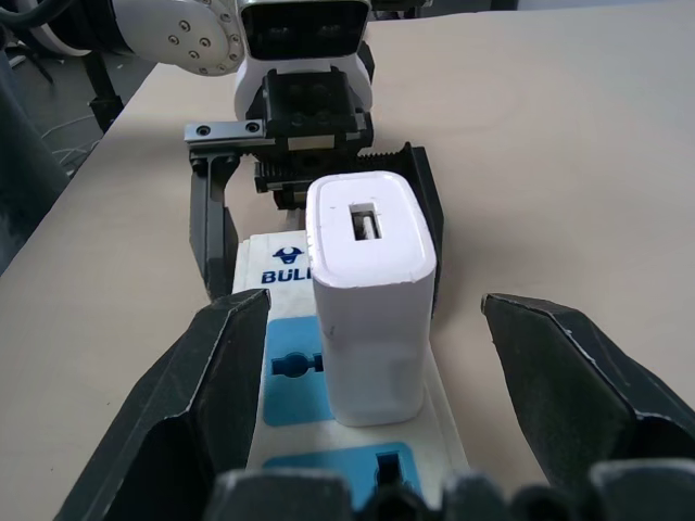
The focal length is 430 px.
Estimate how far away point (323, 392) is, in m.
0.109
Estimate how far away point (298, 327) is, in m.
0.124
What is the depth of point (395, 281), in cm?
8.2
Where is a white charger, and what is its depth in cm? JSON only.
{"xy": [371, 297], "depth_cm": 8.3}
